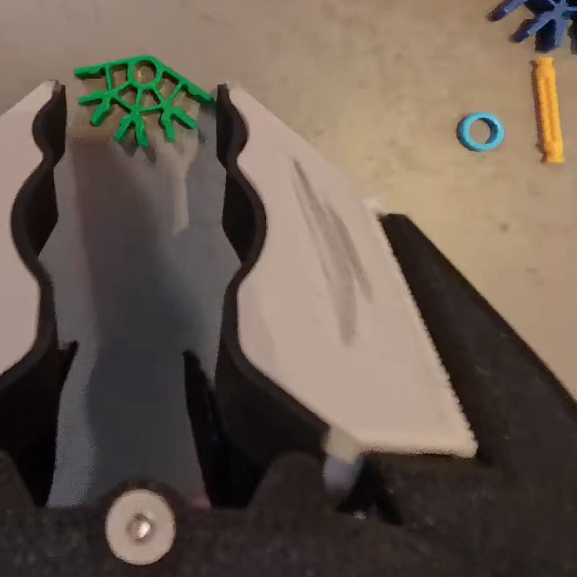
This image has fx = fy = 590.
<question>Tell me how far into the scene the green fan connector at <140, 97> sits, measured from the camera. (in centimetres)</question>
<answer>roughly 14 centimetres</answer>
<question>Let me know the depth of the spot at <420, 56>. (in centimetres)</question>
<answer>roughly 15 centimetres</answer>
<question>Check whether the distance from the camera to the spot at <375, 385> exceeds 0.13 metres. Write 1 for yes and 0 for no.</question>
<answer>0</answer>
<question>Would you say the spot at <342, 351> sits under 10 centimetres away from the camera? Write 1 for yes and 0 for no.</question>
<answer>1</answer>
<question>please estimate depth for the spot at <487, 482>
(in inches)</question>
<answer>roughly 3 inches</answer>
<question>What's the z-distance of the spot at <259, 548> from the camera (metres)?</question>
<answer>roughly 0.06 metres</answer>
